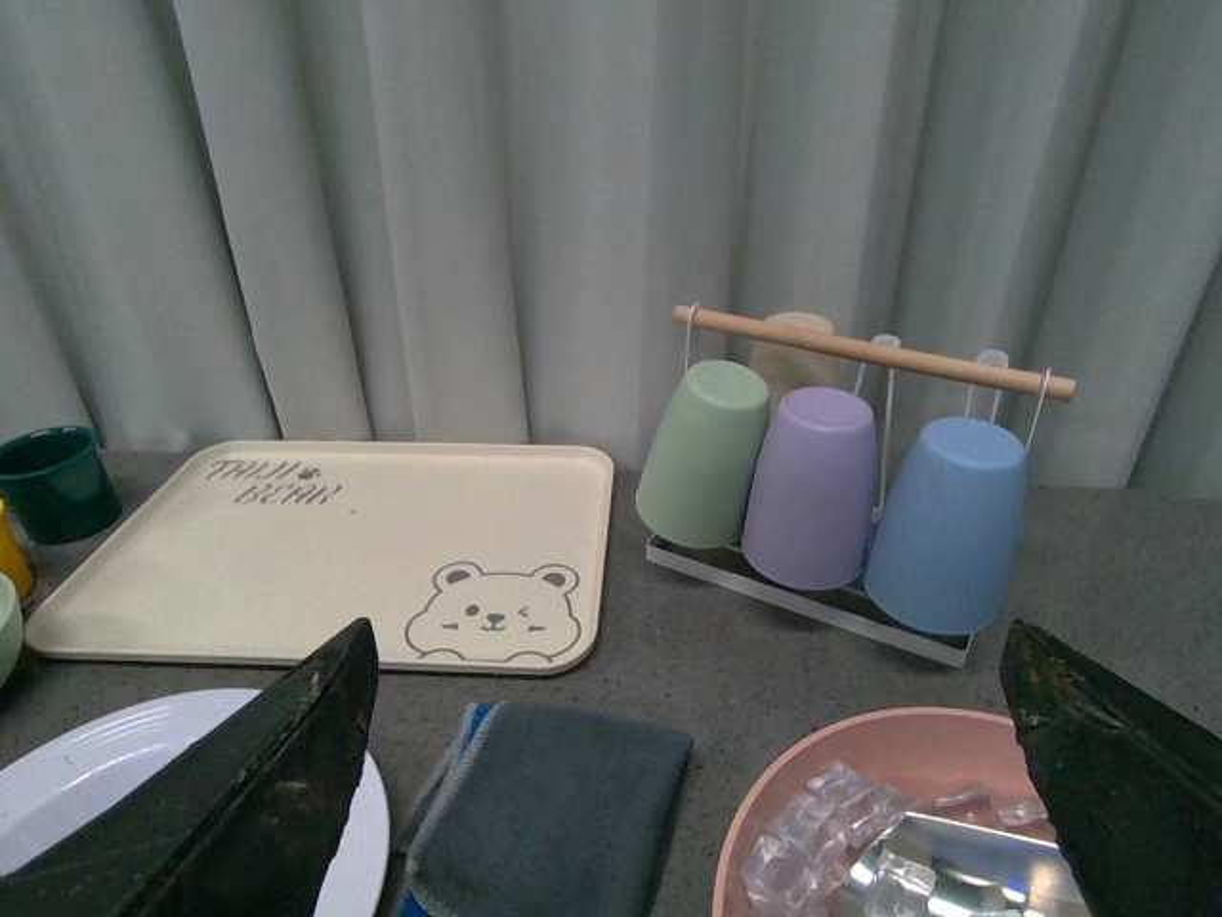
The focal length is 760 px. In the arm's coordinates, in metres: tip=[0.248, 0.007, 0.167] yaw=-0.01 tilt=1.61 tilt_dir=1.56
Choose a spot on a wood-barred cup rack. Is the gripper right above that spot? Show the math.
Wood-barred cup rack: pixel (898, 356)
Spot straight below the gripper: below the image
Error right in the image ≈ 0.167 m
Error up in the image ≈ 0.376 m
Image right, in the arm's axes = (cos(yaw), sin(yaw)) = (cos(-0.01), sin(-0.01)) = (1.000, -0.010)
Image up, in the arm's axes = (-sin(yaw), cos(yaw)) = (0.010, 1.000)
Move = error right × image right + error up × image up = 0.167 × (1.000, -0.010) + 0.376 × (0.010, 1.000) = (0.171, 0.374) m
Target = tip + move = (0.248, 0.007) + (0.171, 0.374) = (0.419, 0.381) m
Length of the move = √(0.171² + 0.374²) = 0.411 m
Lined up (within 0.02 m)? 0.411 ≥ 0.02, so no
